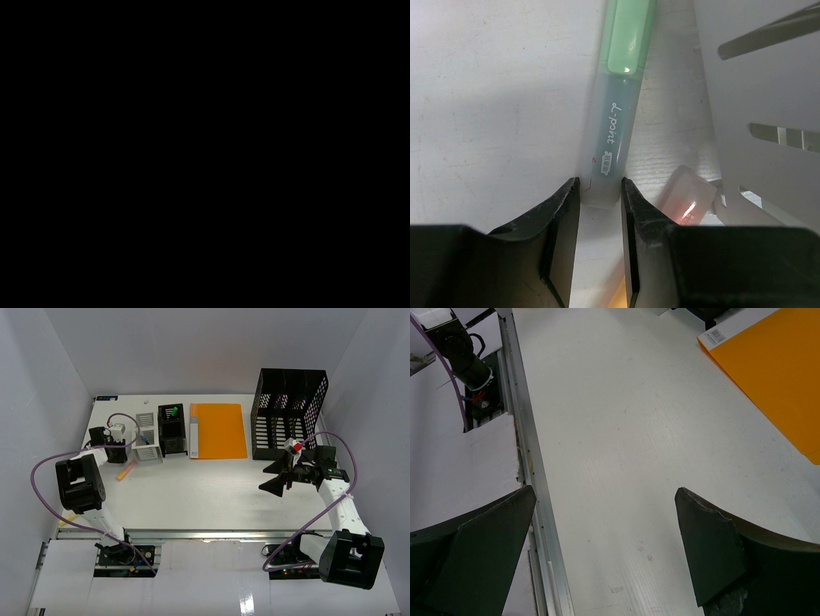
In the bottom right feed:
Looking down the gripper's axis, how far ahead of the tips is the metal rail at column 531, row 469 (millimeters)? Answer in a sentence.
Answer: Counting only the direction the gripper points, the metal rail at column 531, row 469 is ahead of the jaw tips by 175mm.
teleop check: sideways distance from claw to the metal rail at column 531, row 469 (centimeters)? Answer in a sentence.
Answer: The left-right offset of the metal rail at column 531, row 469 with respect to the end effector is 13.4cm left.
